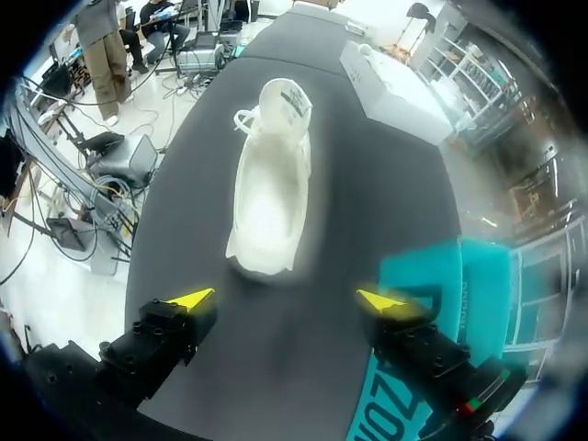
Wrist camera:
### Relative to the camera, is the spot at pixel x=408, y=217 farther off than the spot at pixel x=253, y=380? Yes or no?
yes

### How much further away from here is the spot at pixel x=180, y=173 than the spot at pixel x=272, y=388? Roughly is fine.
approximately 7 cm

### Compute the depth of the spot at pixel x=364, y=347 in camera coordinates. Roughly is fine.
approximately 25 cm

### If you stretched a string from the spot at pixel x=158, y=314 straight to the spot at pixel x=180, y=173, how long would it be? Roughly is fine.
approximately 28 cm

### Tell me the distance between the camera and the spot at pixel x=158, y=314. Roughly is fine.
approximately 6 cm

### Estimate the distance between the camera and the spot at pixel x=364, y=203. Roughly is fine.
approximately 32 cm

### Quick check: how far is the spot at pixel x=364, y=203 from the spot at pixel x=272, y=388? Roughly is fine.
approximately 34 cm

